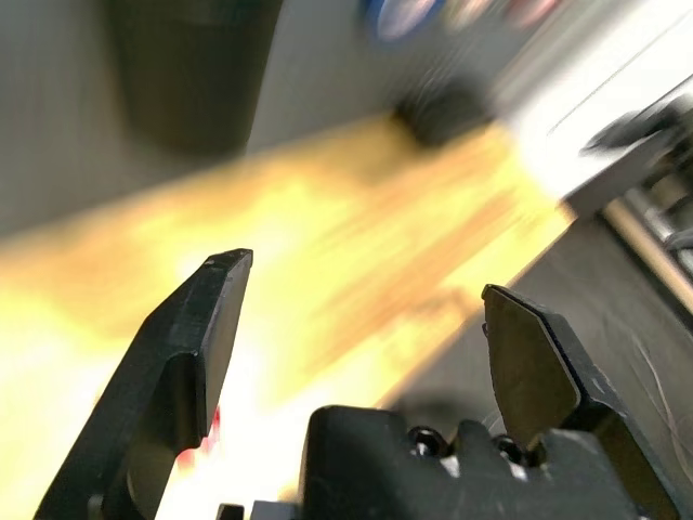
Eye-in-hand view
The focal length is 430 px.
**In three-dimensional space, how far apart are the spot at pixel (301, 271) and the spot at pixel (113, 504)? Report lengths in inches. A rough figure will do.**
16in

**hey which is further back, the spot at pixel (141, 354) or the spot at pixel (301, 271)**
the spot at pixel (301, 271)

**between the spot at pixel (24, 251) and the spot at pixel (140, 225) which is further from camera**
the spot at pixel (140, 225)

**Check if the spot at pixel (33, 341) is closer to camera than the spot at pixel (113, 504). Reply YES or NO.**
NO

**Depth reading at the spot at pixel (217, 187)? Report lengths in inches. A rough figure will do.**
18in

